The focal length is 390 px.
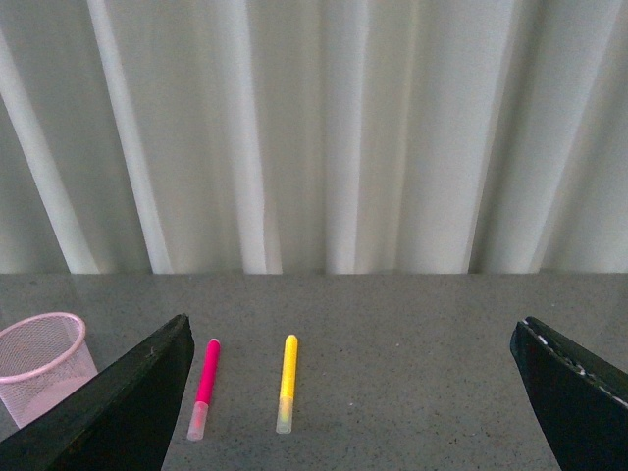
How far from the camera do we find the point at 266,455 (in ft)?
1.221

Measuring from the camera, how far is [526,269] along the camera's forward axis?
2.125ft

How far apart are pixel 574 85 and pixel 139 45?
1.826ft

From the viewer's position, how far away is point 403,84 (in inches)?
21.35

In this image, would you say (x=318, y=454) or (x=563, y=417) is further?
(x=318, y=454)

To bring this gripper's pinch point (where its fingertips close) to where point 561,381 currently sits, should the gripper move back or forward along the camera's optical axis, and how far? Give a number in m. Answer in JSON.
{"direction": "back", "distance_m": 0.019}

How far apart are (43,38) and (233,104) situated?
24.8cm

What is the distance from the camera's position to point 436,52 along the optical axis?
1.687 ft

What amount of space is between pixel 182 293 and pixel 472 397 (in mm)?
430

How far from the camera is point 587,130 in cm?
53.5

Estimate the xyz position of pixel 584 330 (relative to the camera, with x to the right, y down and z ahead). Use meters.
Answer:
(0.364, 0.121, 0.522)

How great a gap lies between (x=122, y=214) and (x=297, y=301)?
1.110 feet

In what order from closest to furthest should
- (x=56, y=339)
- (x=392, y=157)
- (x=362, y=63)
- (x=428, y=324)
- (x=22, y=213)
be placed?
1. (x=56, y=339)
2. (x=362, y=63)
3. (x=428, y=324)
4. (x=392, y=157)
5. (x=22, y=213)

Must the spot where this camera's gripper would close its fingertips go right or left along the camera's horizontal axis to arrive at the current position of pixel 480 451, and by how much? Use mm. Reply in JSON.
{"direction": "right", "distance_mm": 152}

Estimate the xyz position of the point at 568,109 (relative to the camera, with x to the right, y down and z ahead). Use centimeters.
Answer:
(34.0, -17.5, 51.7)

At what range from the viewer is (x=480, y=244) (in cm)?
68.0

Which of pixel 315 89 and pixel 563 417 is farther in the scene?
pixel 315 89

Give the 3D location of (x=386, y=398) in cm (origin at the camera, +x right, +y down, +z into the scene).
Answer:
(7.9, 17.4, 42.8)

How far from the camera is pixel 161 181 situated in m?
0.577

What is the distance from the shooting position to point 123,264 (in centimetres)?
69.5

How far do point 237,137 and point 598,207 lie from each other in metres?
0.564

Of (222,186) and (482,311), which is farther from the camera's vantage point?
(222,186)

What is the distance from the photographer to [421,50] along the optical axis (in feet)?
1.702

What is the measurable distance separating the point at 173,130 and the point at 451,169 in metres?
0.411

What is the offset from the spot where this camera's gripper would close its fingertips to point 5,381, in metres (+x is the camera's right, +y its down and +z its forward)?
(-0.275, 0.100, 0.235)

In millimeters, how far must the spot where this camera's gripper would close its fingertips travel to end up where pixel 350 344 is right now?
419

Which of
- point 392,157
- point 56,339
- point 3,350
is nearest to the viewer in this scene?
point 3,350
